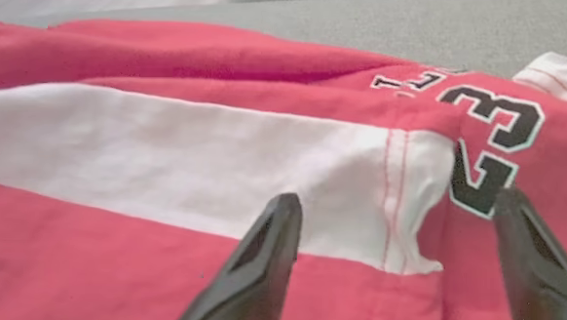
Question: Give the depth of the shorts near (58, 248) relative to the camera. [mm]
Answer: 149 millimetres

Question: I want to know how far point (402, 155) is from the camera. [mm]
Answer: 116 millimetres

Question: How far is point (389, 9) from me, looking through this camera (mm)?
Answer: 306 millimetres

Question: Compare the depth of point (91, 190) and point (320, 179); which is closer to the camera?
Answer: point (320, 179)

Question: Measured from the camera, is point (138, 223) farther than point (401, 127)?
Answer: yes

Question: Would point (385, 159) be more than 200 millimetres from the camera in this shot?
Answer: no

